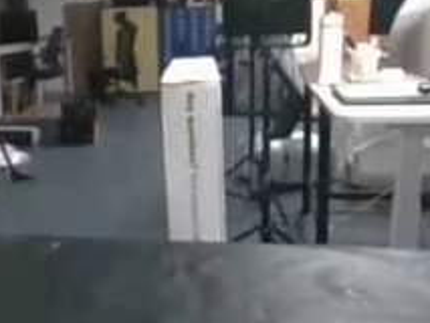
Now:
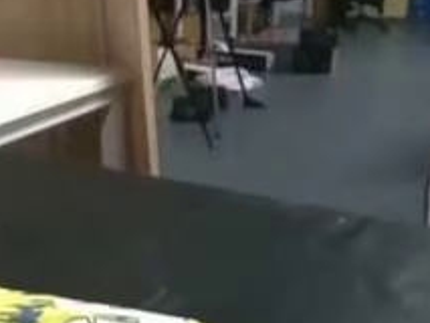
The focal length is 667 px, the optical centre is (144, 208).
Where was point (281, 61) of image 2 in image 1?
[47, 135]
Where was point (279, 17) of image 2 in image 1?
[43, 95]
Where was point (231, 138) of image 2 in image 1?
[0, 212]
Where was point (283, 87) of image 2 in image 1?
[50, 159]
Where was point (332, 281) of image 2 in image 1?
[35, 296]
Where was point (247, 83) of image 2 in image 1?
[13, 158]
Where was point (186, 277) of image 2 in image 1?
out of view
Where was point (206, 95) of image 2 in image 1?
out of view
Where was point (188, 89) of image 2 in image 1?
out of view
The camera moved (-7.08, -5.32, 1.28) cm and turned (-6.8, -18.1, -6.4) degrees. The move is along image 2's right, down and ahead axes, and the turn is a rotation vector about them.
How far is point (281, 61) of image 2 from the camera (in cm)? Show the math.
Same point in image 1: (47, 135)
Lens distortion: small
Corrected for the turn = (47, 135) rotated by (6.8, 18.1, 6.4) degrees = (273, 54)
Disparity in x = 273 - 281 = -8 px, too small to triangulate
Depth ≈ 548.6 cm
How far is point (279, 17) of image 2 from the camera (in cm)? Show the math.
Same point in image 1: (43, 95)
Lens distortion: small
Corrected for the turn = (43, 95) rotated by (6.8, 18.1, 6.4) degrees = (274, 11)
Disparity in y = 11 - 17 = -6 px, too small to triangulate
Depth ≈ 651.6 cm
